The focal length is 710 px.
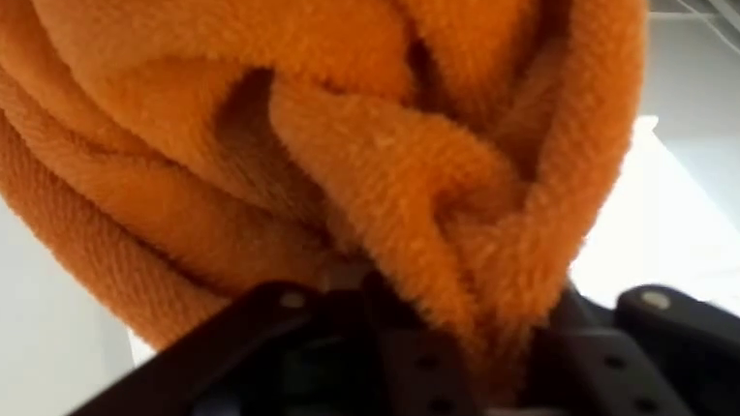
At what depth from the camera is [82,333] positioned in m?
0.795

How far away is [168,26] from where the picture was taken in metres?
0.115

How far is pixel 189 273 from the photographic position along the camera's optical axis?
142mm

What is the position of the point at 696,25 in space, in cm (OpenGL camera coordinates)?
(79.5, 45.1, -183.0)

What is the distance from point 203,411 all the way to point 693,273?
1.158 metres

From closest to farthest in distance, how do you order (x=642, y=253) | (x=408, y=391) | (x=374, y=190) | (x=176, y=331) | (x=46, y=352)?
(x=408, y=391) < (x=374, y=190) < (x=176, y=331) < (x=46, y=352) < (x=642, y=253)

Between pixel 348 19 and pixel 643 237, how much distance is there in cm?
112.0

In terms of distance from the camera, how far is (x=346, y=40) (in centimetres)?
11.9

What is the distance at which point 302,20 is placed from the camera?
0.381 ft

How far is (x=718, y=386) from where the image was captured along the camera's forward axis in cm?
11.6

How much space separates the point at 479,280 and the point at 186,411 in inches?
1.98

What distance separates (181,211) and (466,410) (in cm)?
7.3

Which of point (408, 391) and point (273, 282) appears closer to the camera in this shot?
point (408, 391)

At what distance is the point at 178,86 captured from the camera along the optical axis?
0.123 metres

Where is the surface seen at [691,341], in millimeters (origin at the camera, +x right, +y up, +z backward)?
(49, -21, -118)

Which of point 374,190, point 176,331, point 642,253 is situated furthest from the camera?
point 642,253

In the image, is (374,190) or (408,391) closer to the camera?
(408,391)

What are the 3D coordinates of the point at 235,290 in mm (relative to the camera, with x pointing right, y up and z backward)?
(-27, -17, -140)

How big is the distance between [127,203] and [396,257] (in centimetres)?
5.8

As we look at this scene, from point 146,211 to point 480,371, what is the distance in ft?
0.230

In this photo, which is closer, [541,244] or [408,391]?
[408,391]

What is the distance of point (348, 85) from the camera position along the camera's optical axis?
0.122 meters

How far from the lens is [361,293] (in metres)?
0.126
